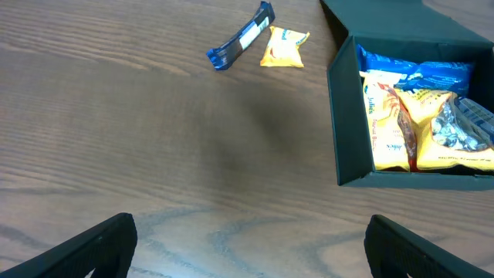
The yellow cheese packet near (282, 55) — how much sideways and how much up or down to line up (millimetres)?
right 48, up 22
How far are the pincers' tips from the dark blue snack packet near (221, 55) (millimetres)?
303
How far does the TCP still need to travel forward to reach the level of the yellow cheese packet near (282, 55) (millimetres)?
311
